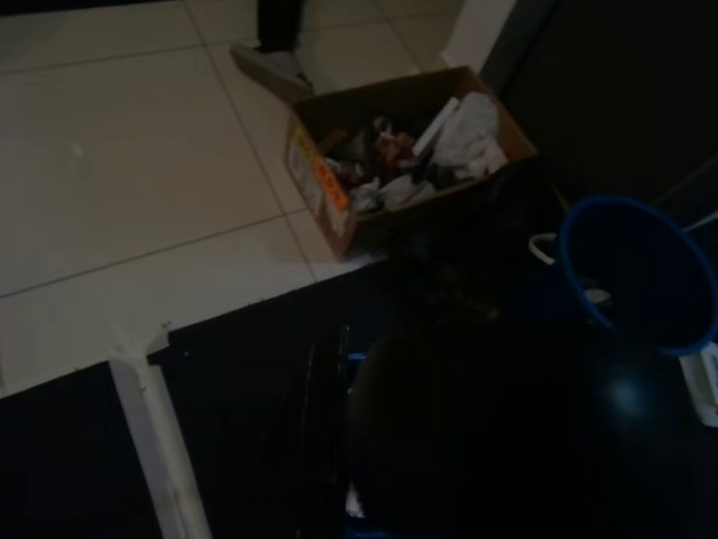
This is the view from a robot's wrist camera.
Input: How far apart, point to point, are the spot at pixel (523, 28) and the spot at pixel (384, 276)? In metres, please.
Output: around 0.637 m
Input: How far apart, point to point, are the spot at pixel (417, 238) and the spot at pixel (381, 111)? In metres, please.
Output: around 0.332 m
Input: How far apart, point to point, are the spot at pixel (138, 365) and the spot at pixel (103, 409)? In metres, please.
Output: around 0.079 m
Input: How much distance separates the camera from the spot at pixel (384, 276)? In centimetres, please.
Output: around 93.1 cm
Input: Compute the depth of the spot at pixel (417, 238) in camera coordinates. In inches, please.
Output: around 35.4 in
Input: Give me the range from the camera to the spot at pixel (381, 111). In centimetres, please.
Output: around 104.3 cm
